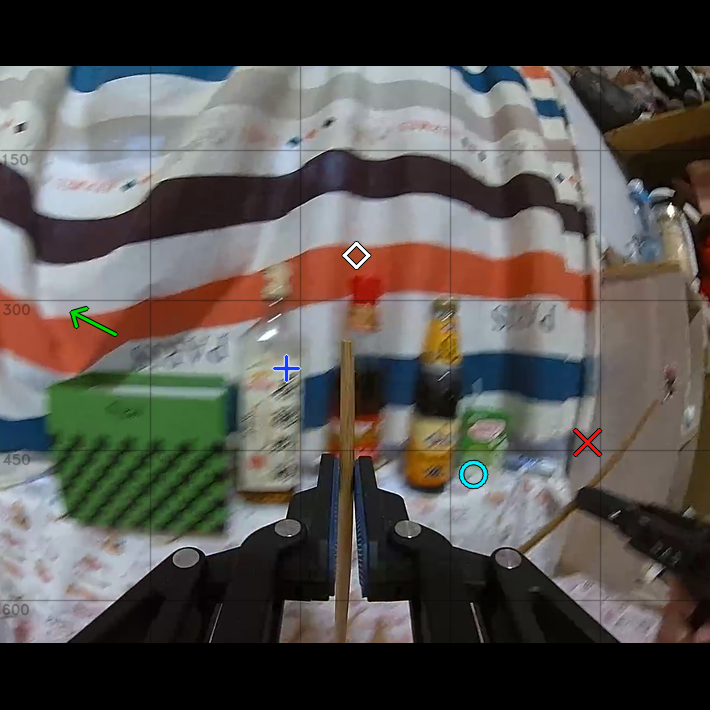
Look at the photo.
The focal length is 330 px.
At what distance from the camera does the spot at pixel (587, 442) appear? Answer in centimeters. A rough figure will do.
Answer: Approximately 42 cm
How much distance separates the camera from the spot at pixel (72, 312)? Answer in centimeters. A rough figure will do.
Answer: Approximately 25 cm
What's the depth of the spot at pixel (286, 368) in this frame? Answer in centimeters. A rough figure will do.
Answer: Approximately 32 cm
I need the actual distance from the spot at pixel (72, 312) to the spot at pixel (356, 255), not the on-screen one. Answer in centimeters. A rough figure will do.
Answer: Approximately 34 cm
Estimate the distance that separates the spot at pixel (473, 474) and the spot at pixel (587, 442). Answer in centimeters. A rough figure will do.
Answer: Approximately 22 cm
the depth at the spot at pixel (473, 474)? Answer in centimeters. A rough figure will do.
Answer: Approximately 42 cm
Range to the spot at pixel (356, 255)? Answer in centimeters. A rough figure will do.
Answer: Approximately 40 cm
